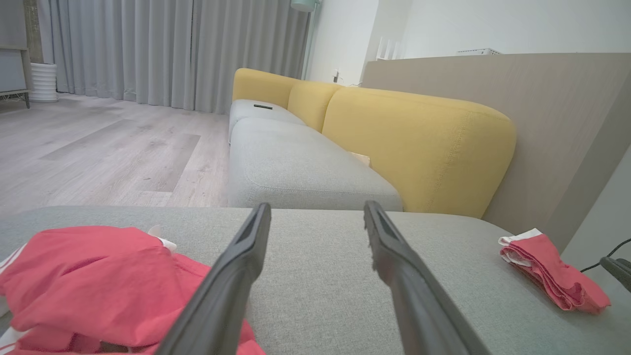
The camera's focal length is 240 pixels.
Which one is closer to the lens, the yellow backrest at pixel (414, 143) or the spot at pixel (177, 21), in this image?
The yellow backrest at pixel (414, 143) is closest.
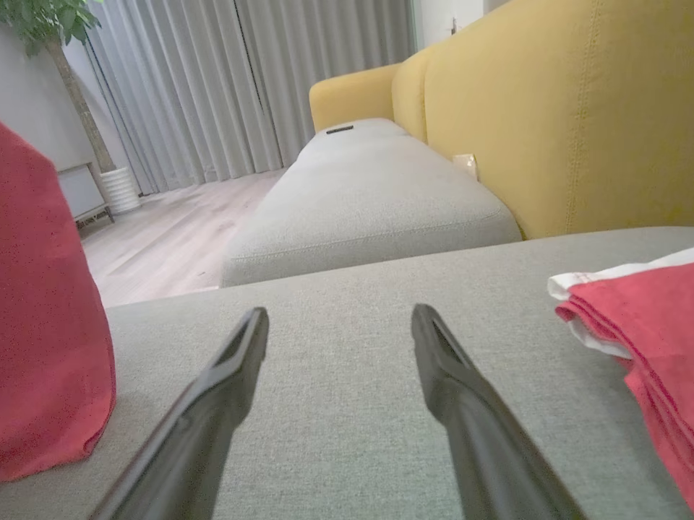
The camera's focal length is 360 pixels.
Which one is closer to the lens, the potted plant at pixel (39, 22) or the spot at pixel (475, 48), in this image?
The spot at pixel (475, 48) is closest.
